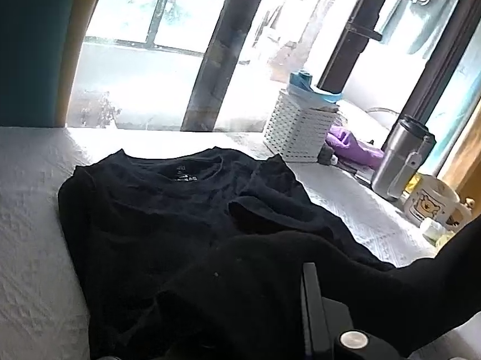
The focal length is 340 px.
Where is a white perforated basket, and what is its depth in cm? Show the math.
Position in the image: (293, 134)
Edge pixels: (268, 118), (323, 142)
Size in pixels = sqrt((323 - 268)^2 + (142 - 118)^2) = 60 px
Actual size ≈ 11.8 cm
Distance from the camera = focal length * actual size / size in pixels = 340 * 11.8 / 60 = 66.9 cm
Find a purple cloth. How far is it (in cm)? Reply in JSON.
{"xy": [346, 147], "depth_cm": 69.6}
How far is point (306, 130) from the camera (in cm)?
62.2
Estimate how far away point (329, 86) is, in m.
0.814
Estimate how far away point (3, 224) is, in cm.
25.9
